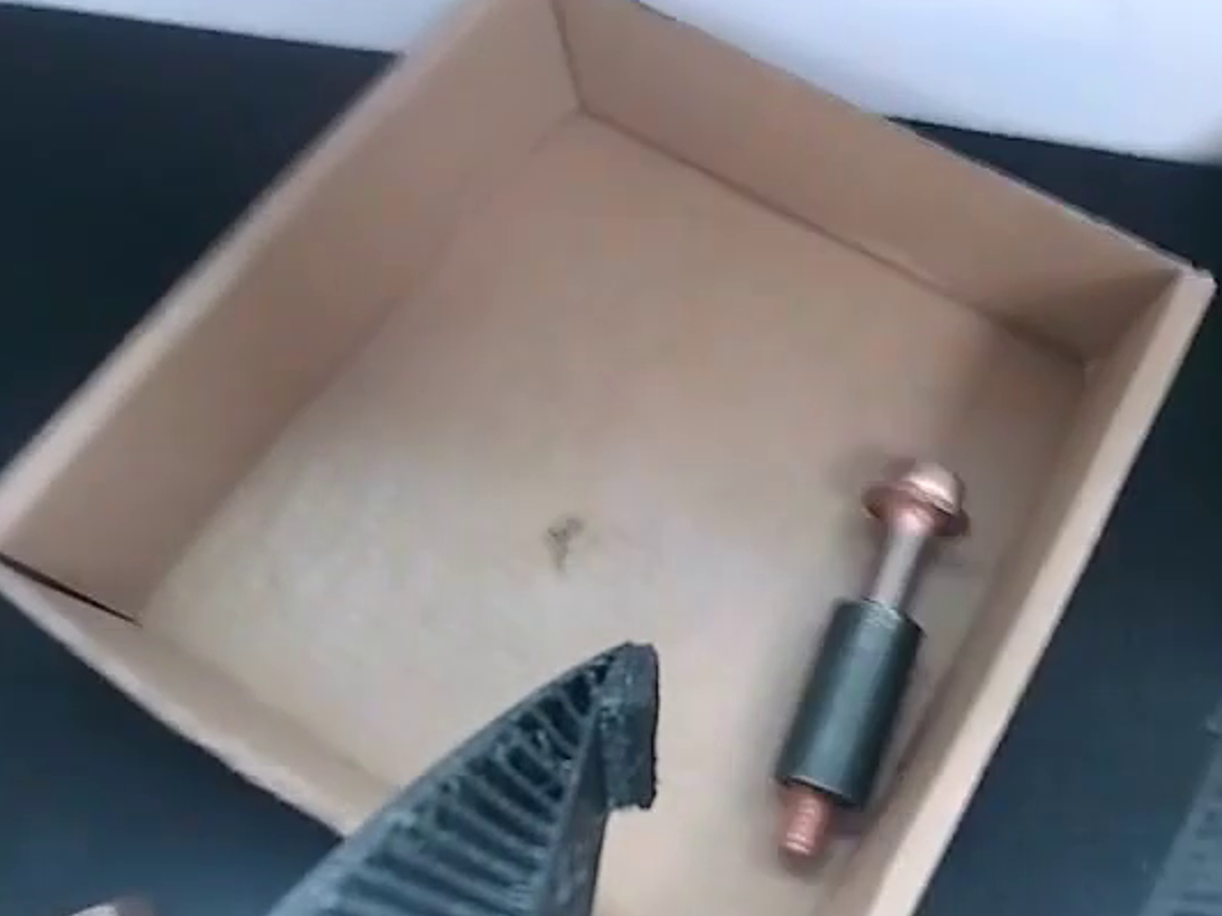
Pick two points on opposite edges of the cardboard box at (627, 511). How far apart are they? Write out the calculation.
Real size ≈ 15.8 cm
Endpoints: (178, 287), (1016, 706)
Size in the image = sqrt((1016 - 178)^2 + (706 - 287)^2) = 937 px
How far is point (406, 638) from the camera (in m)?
0.202
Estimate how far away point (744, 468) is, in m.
0.214
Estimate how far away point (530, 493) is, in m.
0.212
